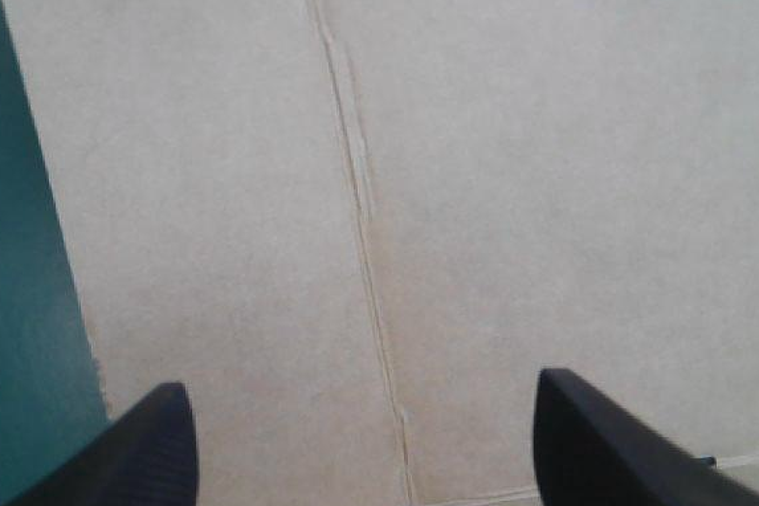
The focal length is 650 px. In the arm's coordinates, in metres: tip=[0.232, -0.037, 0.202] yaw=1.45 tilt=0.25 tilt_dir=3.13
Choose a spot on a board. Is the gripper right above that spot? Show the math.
Board: at (362, 219)
Going straight down, the gripper lands at: (369, 294)
Error right in the picture: about -0.003 m
Error up in the picture: about 0.029 m
Picture right, in the arm's axes = (cos(yaw), sin(yaw)) = (cos(1.45), sin(1.45)) = (0.121, 0.993)
Picture up, in the arm's axes = (-sin(yaw), cos(yaw)) = (-0.993, 0.121)
Move = error right * picture right + error up * picture up = -0.003 * (0.121, 0.993) + 0.029 * (-0.993, 0.121) = (-0.029, 0.001) m
New position = tip + move = (0.232, -0.037) + (-0.029, 0.001) = (0.203, -0.036) m
Distance to move = sqrt((-0.029)^2 + 0.001^2) = 0.029 m
Lined up (within 0.02 m)? 0.029 >= 0.02, so no
